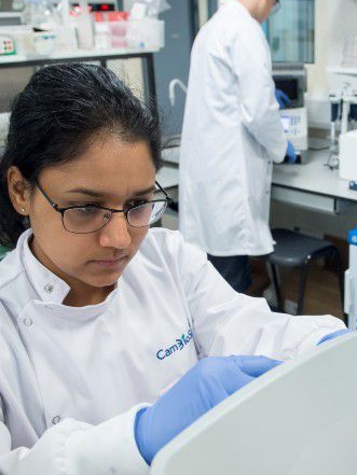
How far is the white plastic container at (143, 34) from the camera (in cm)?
288.1
